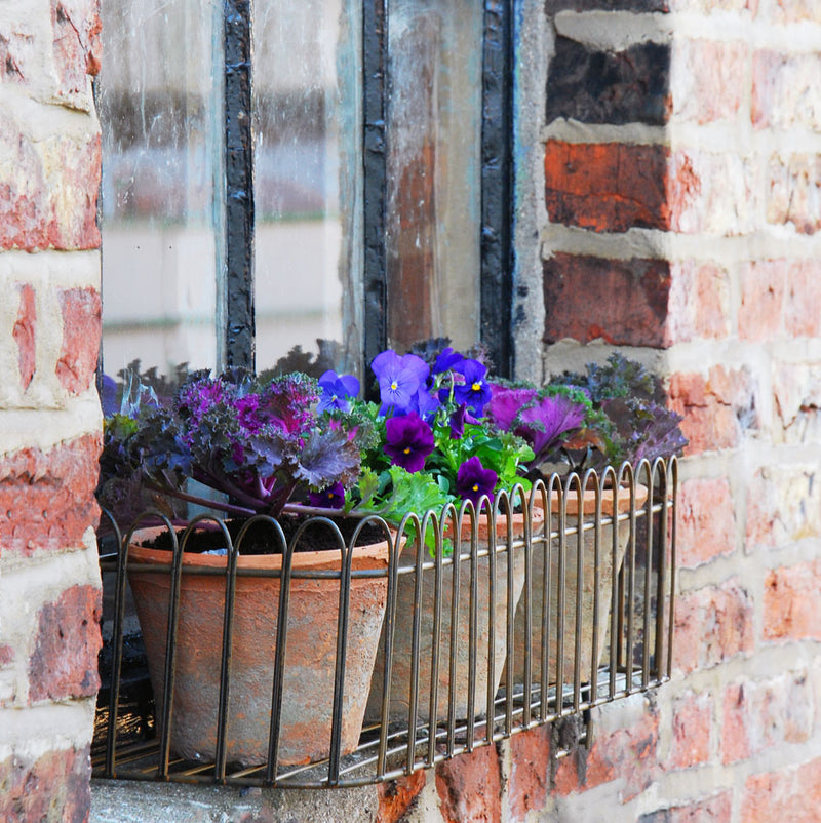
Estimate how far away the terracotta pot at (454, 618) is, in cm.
261.2
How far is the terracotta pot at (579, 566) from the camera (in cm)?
272.9
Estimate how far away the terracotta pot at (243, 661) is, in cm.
250.3
